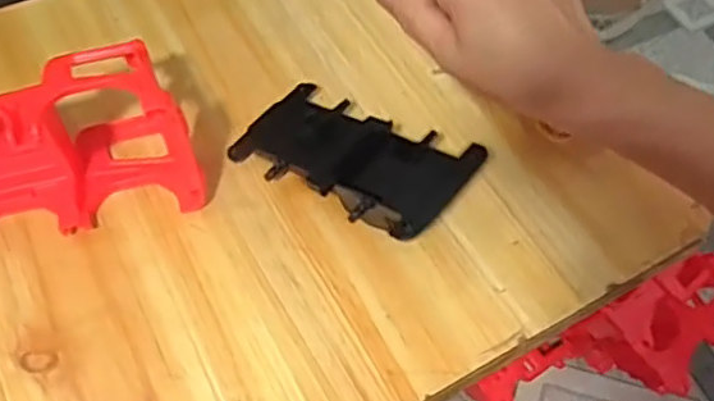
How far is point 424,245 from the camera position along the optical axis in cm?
42.4

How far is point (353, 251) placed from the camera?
421 millimetres

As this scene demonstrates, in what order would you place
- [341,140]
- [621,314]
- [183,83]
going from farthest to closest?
[621,314]
[183,83]
[341,140]

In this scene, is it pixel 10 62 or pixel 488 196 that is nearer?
pixel 488 196

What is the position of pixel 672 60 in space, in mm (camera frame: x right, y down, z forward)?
(504, -222, 1205)

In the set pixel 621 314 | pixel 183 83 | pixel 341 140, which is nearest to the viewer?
pixel 341 140

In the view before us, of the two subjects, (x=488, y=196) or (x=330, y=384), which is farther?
(x=488, y=196)

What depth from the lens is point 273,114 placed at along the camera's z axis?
0.466m

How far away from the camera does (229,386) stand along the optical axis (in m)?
0.376

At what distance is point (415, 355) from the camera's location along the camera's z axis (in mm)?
388

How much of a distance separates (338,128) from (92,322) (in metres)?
0.177

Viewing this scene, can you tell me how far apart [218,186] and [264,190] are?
0.029 meters

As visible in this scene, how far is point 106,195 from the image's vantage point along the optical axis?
437 millimetres

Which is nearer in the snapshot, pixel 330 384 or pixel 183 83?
pixel 330 384

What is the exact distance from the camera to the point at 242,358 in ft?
1.265

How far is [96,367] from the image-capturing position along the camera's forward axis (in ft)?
1.252

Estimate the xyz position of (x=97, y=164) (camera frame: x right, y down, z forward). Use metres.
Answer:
(-0.162, -0.022, 0.447)

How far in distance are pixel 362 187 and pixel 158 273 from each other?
128 mm

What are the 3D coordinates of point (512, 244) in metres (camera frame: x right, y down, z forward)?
(0.090, 0.026, 0.427)

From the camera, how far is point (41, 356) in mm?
384

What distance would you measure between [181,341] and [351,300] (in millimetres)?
97

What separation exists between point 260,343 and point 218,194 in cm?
10.2

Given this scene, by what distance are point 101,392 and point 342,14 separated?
305 mm
